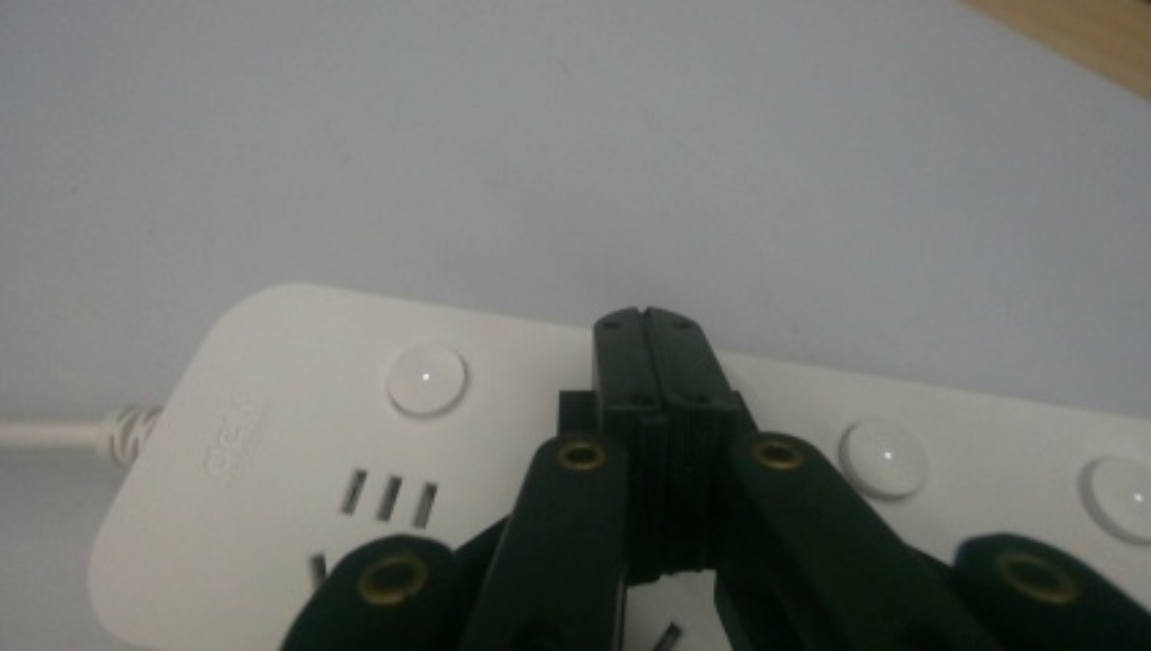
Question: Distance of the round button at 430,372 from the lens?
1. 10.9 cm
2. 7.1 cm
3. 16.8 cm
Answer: 1

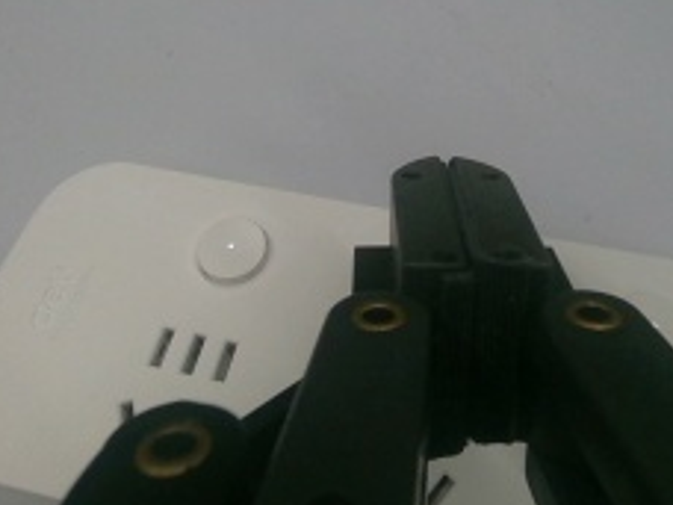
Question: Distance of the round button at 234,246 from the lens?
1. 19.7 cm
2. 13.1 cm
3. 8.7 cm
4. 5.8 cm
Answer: 2

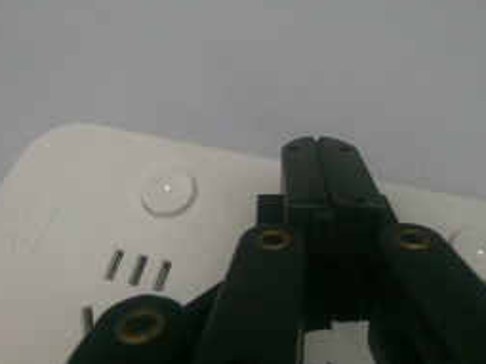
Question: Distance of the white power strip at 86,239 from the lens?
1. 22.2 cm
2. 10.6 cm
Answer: 2

